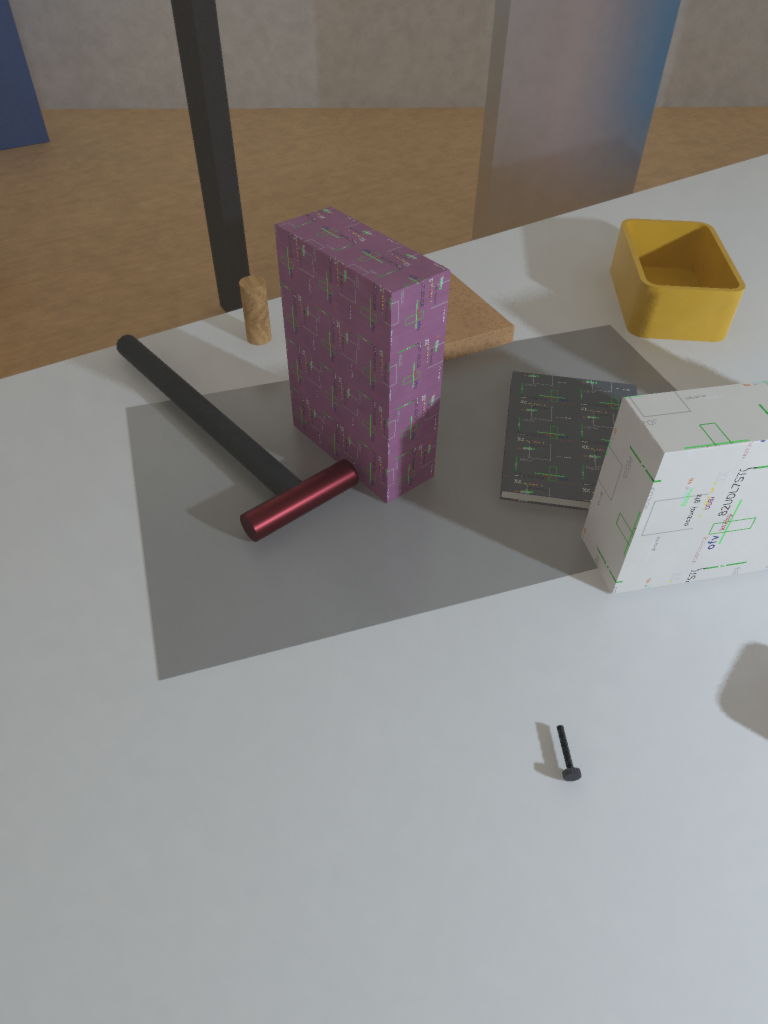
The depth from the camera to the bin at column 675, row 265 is 98 centimetres.
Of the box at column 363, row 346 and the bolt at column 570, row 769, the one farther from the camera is the box.
